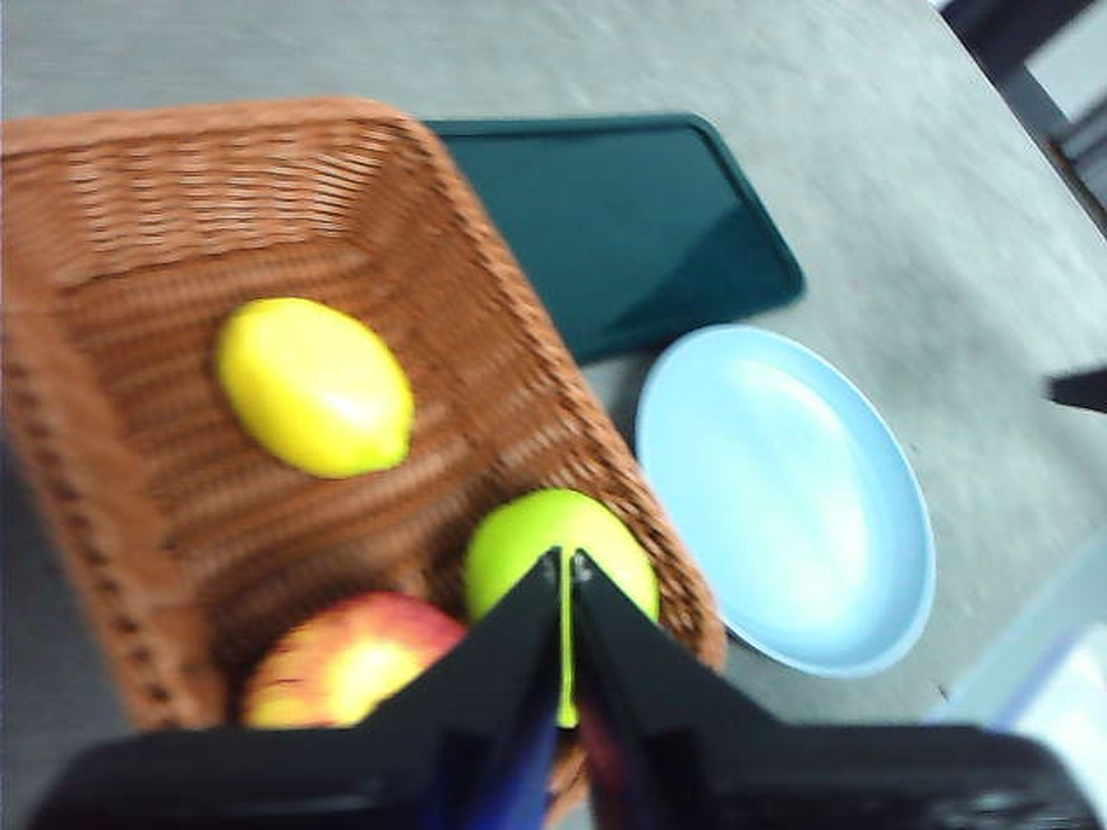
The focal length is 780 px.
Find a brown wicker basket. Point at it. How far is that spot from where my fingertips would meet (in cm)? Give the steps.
Where the fingertips would meet: at (566, 574), depth ≈ 13.3 cm
Brown wicker basket: at (104, 227), depth ≈ 30.6 cm
Ahead = object depth - fingertip depth = 30.6 - 13.3 = 17.3 cm
Right of the fingertips ≈ -17.9 cm
Down from the fingertips ≈ -10.0 cm
Total distance = sqrt(ahead^2 + right^2 + down^2) = sqrt(17.3^2 + (-17.9)^2 + (-10.0)^2) = 26.8 cm
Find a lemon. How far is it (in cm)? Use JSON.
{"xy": [315, 386], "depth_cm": 28.1}
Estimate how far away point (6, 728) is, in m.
0.25
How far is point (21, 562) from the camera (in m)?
0.27
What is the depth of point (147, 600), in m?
0.23
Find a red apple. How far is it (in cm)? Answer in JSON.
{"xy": [338, 664], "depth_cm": 23.1}
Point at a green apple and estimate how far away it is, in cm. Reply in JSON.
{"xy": [597, 528], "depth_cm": 28.9}
